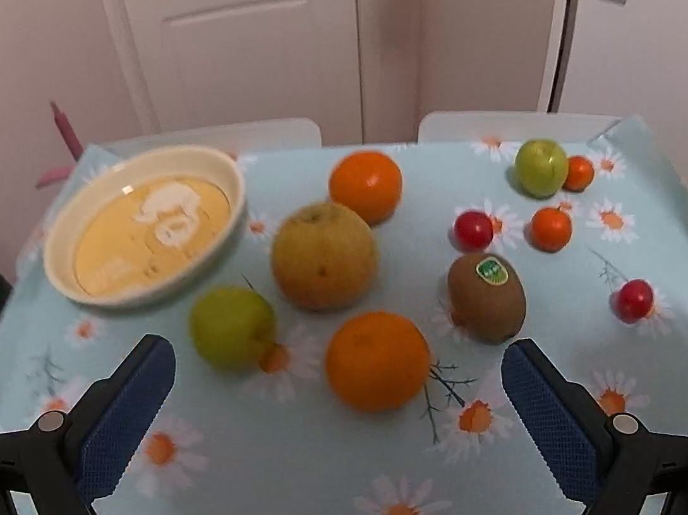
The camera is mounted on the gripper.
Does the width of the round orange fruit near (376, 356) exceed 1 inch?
yes
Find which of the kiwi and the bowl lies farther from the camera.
the bowl
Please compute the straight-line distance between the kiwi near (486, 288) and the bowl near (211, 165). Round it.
~11 inches
